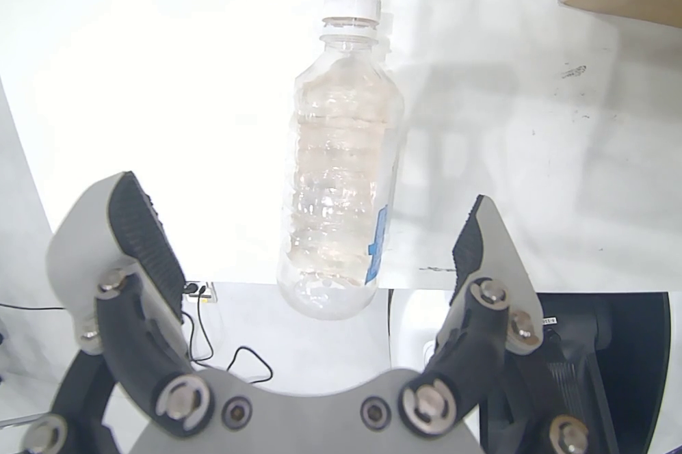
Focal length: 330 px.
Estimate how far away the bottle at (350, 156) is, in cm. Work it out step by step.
Actual span ≈ 5.9 cm
Edge pixels: (294, 152), (396, 161)
Apparent span = √((396 − 294)² + (161 − 152)²) = 102 px
Distance from the camera = focal length × actual span / apparent span = 330 × 5.9 / 102 = 19.1 cm
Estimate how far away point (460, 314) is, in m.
0.084
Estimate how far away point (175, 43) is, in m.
0.229
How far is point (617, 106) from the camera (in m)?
0.181
